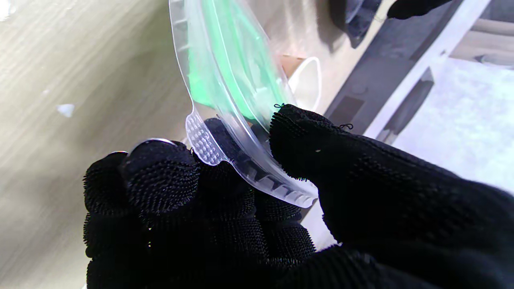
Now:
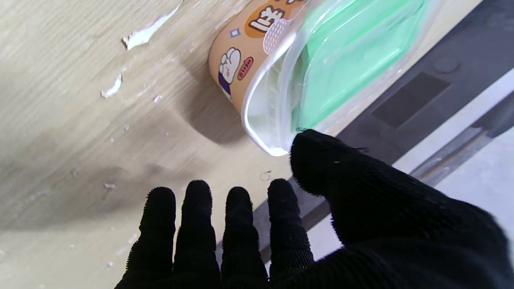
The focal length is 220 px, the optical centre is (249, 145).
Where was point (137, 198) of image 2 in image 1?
hidden
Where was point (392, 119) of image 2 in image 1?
hidden
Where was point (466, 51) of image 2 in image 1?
[369, 77]
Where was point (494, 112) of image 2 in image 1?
[394, 116]
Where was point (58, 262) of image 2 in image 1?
out of view
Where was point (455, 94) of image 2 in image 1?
[369, 108]
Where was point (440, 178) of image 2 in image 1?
hidden
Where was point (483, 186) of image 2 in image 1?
hidden
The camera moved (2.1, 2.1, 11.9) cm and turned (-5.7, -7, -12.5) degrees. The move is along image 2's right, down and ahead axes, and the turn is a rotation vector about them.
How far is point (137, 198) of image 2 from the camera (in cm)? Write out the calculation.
Match in image 1: hidden, so can't triangulate
Estimated depth ≈ 20.4 cm
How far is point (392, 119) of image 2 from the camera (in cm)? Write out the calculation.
Match in image 1: hidden, so can't triangulate
Estimated depth ≈ 41.5 cm
